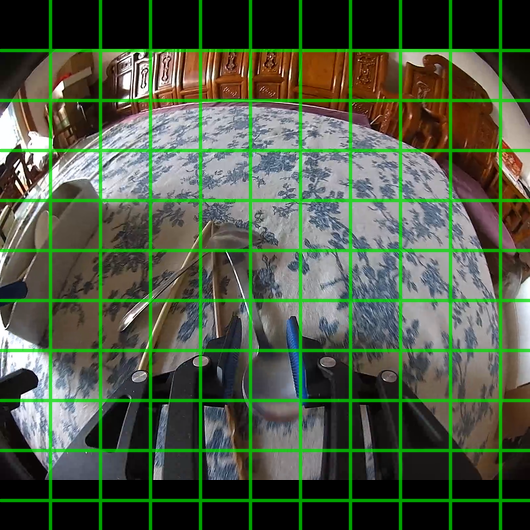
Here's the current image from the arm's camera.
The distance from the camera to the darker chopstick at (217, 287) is 15 centimetres.
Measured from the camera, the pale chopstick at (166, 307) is 14 centimetres away.
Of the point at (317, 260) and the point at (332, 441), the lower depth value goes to the point at (332, 441).
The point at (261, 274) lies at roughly 16 centimetres from the camera.
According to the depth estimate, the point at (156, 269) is 16 centimetres from the camera.
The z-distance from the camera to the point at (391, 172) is 25 centimetres.
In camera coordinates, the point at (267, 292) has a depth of 15 centimetres.
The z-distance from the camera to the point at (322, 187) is 21 centimetres.
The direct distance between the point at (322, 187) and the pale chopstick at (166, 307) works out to 20 centimetres.
